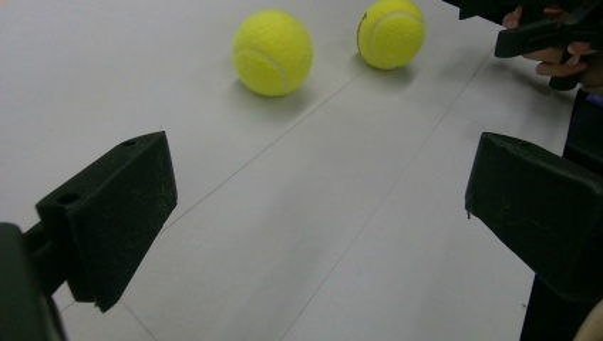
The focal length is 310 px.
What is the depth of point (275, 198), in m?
0.210
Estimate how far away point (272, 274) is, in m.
0.177
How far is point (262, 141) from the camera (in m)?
0.240
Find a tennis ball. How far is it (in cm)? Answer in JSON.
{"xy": [273, 43], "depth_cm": 22.5}
